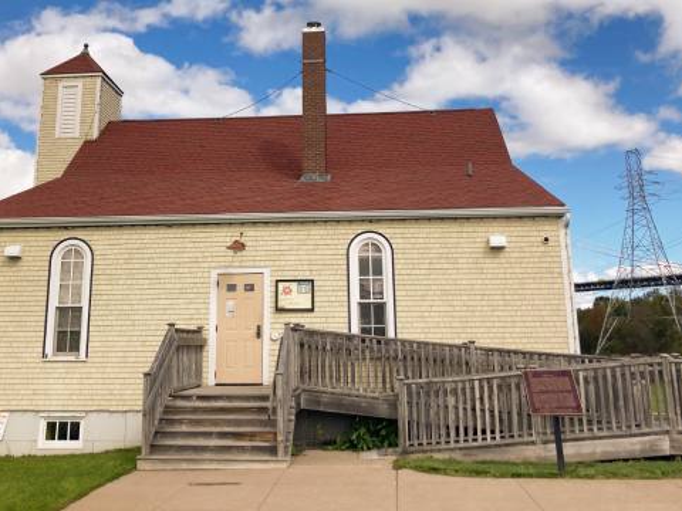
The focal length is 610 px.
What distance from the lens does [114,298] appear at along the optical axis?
1215 centimetres

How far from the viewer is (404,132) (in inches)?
621

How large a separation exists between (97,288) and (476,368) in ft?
24.9

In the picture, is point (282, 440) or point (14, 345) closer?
point (282, 440)

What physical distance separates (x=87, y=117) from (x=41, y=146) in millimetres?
1374

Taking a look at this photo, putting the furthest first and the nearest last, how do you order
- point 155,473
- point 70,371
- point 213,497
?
point 70,371, point 155,473, point 213,497

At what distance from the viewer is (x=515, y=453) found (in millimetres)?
9064

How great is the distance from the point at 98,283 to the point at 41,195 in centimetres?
270

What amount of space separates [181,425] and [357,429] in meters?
3.01

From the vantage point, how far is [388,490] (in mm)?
7342

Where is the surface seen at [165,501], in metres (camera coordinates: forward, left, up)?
(6.98, 2.04, -2.87)

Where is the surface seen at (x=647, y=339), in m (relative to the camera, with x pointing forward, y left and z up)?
(53.13, -26.26, -7.26)

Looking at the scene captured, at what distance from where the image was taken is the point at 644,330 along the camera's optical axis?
54.0m

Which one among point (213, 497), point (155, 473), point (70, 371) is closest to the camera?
point (213, 497)

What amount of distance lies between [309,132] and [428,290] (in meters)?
4.57

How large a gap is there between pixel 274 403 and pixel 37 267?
642 cm

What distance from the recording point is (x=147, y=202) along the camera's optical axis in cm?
1273

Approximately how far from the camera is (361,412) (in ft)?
33.3

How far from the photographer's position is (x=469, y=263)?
1219 cm

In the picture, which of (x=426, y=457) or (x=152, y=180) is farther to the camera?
(x=152, y=180)

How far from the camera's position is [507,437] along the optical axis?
361 inches

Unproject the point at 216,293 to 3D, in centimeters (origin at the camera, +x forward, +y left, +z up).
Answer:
(1210, 250, -76)
